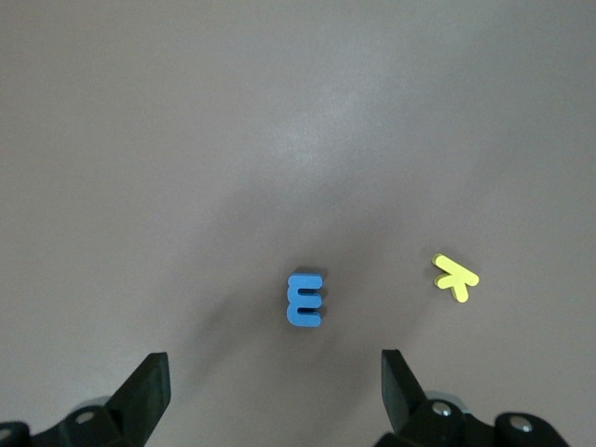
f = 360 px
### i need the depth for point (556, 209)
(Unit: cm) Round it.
25 centimetres

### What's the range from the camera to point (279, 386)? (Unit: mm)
266 millimetres

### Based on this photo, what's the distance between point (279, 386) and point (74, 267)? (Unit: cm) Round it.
17 centimetres

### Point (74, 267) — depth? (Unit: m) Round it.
0.26 metres

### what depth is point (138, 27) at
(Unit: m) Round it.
0.25 metres

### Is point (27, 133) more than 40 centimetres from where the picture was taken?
no

